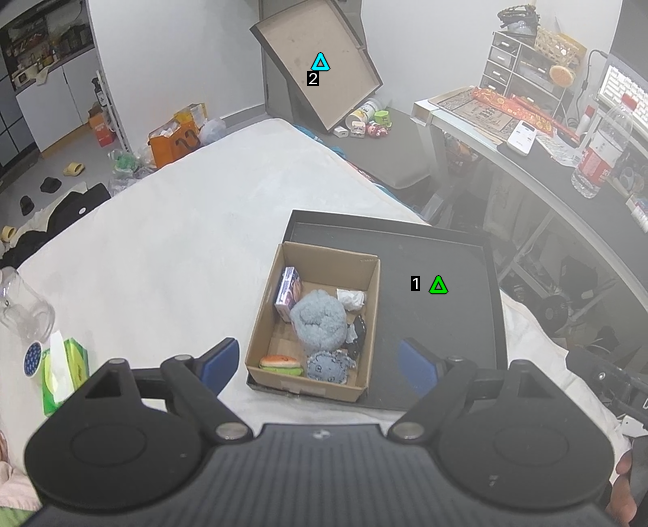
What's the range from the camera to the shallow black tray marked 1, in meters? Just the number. 0.521
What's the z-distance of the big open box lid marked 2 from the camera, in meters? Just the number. 0.769
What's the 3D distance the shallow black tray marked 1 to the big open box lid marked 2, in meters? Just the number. 0.742
